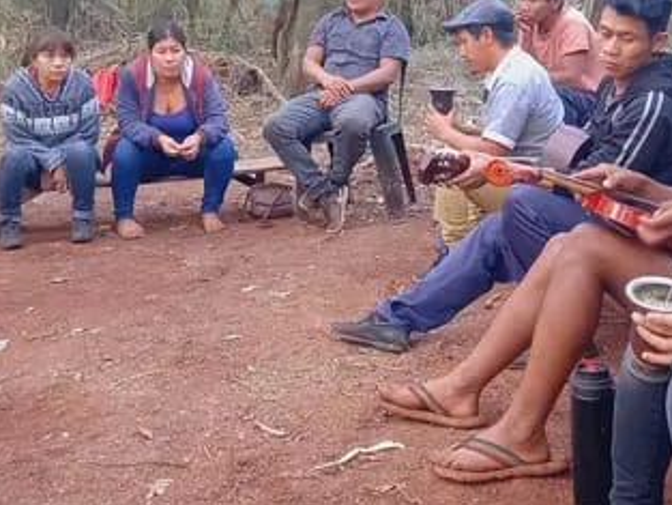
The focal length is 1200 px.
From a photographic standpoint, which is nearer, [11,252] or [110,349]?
[110,349]

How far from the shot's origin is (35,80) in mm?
6142

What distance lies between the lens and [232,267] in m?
5.42

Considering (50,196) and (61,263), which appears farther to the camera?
(50,196)

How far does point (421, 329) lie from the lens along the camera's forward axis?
4.05 m

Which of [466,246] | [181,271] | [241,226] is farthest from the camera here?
[241,226]

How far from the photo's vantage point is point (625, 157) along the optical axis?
3.23 meters

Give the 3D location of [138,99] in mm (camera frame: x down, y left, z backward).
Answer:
(-789, 1022, -6205)

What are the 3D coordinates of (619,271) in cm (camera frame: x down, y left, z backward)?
(5, -69, -294)

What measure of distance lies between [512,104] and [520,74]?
4.7 inches

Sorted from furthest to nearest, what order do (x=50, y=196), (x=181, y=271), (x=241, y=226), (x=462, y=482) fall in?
(x=50, y=196), (x=241, y=226), (x=181, y=271), (x=462, y=482)

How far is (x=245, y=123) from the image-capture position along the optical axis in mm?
9689

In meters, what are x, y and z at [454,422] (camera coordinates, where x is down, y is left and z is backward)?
(0.48, -0.34, -3.46)

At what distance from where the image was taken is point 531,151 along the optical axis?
14.4ft

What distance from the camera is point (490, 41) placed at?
445 cm

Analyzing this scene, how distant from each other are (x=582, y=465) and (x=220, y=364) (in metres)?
1.58

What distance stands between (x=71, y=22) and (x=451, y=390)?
8.98m

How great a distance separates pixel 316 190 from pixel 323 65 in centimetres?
73

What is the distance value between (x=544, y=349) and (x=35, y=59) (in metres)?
3.89

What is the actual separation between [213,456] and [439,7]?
8.13 metres

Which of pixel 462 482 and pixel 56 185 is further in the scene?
pixel 56 185

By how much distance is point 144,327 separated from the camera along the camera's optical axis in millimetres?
4539

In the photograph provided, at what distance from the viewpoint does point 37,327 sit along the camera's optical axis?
15.2 ft
